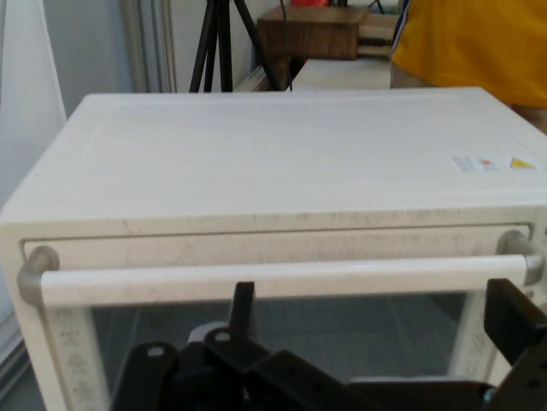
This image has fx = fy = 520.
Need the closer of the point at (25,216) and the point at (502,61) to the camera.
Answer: the point at (25,216)
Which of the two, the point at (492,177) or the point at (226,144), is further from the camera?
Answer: the point at (226,144)
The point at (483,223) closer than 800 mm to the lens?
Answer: yes
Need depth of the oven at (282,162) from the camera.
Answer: 478 mm
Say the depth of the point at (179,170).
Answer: 461 mm
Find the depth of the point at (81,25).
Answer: 929 mm
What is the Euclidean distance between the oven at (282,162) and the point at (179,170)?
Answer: 94 mm
